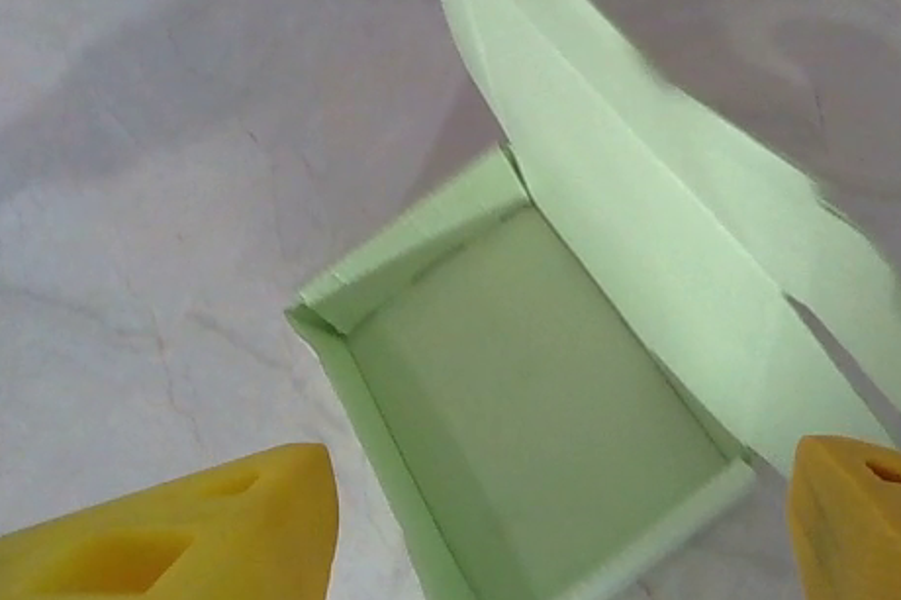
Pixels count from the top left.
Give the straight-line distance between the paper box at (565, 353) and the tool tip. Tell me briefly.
About 20.3 centimetres from the paper box.
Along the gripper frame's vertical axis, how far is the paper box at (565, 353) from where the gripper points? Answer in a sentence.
It's 11.2 centimetres down in the gripper's frame.
